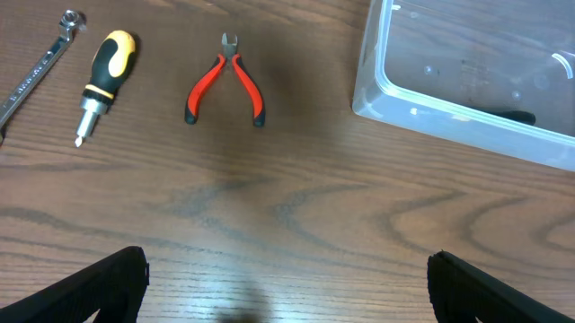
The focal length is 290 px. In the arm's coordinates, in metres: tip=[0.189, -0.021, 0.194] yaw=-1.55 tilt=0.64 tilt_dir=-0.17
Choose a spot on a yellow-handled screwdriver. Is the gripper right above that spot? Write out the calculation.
Yellow-handled screwdriver: pixel (112, 64)
Going straight down, the gripper lands at: (259, 229)
Error right in the picture ≈ -0.144 m
Error up in the picture ≈ 0.154 m
Picture right, in the arm's axes = (cos(yaw), sin(yaw)) = (cos(-1.55), sin(-1.55)) = (0.021, -1.000)
Picture up, in the arm's axes = (-sin(yaw), cos(yaw)) = (1.000, 0.021)
Move = error right * picture right + error up * picture up = -0.144 * (0.021, -1.000) + 0.154 * (1.000, 0.021) = (0.151, 0.147) m
Goal = tip + move = (0.189, -0.021) + (0.151, 0.147) = (0.340, 0.126) m
Length of the move = sqrt(0.151^2 + 0.147^2) = 0.211 m
Lined up (within 0.02 m)? 0.211 >= 0.02, so no
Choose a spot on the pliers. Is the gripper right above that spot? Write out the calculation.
Pliers: pixel (202, 85)
Going straight down, the gripper lands at: (259, 229)
Error right in the picture ≈ -0.063 m
Error up in the picture ≈ 0.146 m
Picture right, in the arm's axes = (cos(yaw), sin(yaw)) = (cos(-1.55), sin(-1.55)) = (0.021, -1.000)
Picture up, in the arm's axes = (-sin(yaw), cos(yaw)) = (1.000, 0.021)
Move = error right * picture right + error up * picture up = -0.063 * (0.021, -1.000) + 0.146 * (1.000, 0.021) = (0.145, 0.066) m
Goal = tip + move = (0.189, -0.021) + (0.145, 0.066) = (0.334, 0.045) m
Length of the move = sqrt(0.145^2 + 0.066^2) = 0.159 m
Lined up (within 0.02 m)? 0.159 >= 0.02, so no
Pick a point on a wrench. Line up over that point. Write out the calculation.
Wrench: pixel (73, 21)
Going straight down, the gripper lands at: (259, 229)
Error right in the picture ≈ -0.196 m
Error up in the picture ≈ 0.206 m
Picture right, in the arm's axes = (cos(yaw), sin(yaw)) = (cos(-1.55), sin(-1.55)) = (0.021, -1.000)
Picture up, in the arm's axes = (-sin(yaw), cos(yaw)) = (1.000, 0.021)
Move = error right * picture right + error up * picture up = -0.196 * (0.021, -1.000) + 0.206 * (1.000, 0.021) = (0.202, 0.200) m
Goal = tip + move = (0.189, -0.021) + (0.202, 0.200) = (0.391, 0.179) m
Length of the move = sqrt(0.202^2 + 0.200^2) = 0.284 m
Already lined up (within 0.02 m)? 0.284 >= 0.02, so no
